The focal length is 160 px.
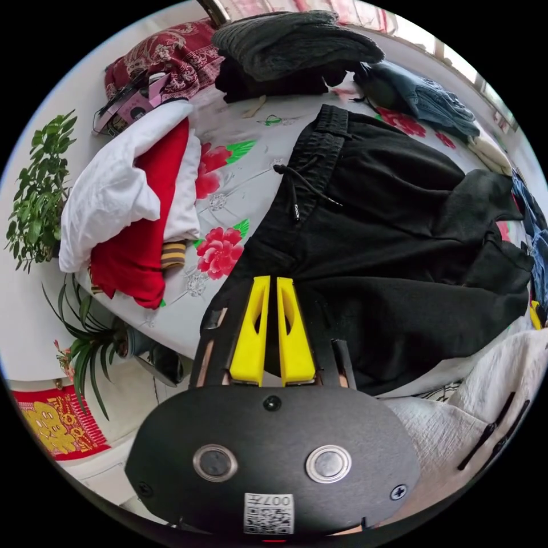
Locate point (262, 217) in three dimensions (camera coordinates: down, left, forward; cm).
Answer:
(-9.7, 2.1, 24.3)

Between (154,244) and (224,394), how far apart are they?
0.810ft

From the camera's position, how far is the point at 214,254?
24.5 centimetres

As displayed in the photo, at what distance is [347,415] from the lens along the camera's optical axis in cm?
4.1

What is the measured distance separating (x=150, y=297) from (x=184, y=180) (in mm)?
213

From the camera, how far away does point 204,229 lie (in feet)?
0.841

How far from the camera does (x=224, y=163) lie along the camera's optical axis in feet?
0.882

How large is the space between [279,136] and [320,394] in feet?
1.322

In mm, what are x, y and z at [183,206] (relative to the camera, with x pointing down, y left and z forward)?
(-120, 156, 229)

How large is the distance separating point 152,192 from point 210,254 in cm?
13.3

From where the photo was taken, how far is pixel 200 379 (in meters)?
0.057

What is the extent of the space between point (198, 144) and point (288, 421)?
432mm

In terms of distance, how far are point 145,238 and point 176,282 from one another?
0.298 ft

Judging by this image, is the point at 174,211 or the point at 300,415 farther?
the point at 174,211

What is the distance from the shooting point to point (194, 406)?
42 mm

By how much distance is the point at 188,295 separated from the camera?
238 millimetres

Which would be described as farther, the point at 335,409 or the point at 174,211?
the point at 174,211

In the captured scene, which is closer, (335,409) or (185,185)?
(335,409)

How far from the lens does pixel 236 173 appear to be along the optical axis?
261 millimetres

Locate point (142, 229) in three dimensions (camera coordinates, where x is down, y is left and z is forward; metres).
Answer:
(-0.075, 0.204, 0.188)

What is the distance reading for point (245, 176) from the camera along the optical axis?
257 mm
